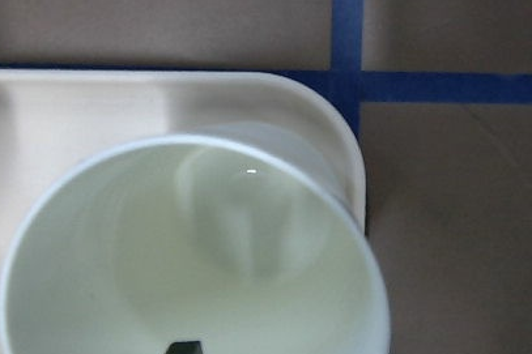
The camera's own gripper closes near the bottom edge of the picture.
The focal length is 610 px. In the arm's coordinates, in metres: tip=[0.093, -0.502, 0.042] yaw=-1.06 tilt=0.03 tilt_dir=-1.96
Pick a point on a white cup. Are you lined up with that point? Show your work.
White cup: pixel (215, 237)
Where the gripper would land: (381, 282)
Gap right in the picture: about -0.056 m
Gap up in the picture: about 0.019 m
Picture right, in the arm's axes = (cos(yaw), sin(yaw)) = (cos(-1.06), sin(-1.06)) = (0.489, -0.872)
Picture up, in the arm's axes = (-sin(yaw), cos(yaw)) = (0.872, 0.489)
Move = gap right * picture right + gap up * picture up = -0.056 * (0.489, -0.872) + 0.019 * (0.872, 0.489) = (-0.011, 0.058) m
Target = tip + move = (0.093, -0.502) + (-0.011, 0.058) = (0.082, -0.444) m
Length of the move = sqrt((-0.011)^2 + 0.058^2) = 0.059 m
Lined up (within 0.02 m)? 0.059 >= 0.02, so no
